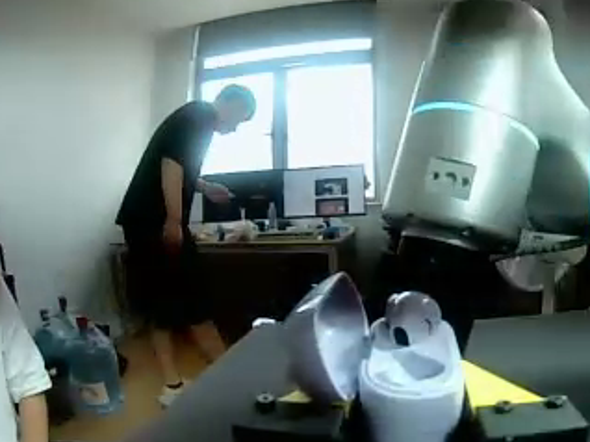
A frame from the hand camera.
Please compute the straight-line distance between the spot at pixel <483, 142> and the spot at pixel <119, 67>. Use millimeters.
It's about 3181 mm.
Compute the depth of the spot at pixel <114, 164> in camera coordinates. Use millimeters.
The depth is 2778 mm.
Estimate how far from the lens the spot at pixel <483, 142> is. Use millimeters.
About 210 mm.
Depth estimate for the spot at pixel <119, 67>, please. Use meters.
Estimated at 2.734 m.
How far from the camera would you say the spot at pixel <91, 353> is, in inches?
The spot at pixel <91, 353> sits about 66.0 in away.
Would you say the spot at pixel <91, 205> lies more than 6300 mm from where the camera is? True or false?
false
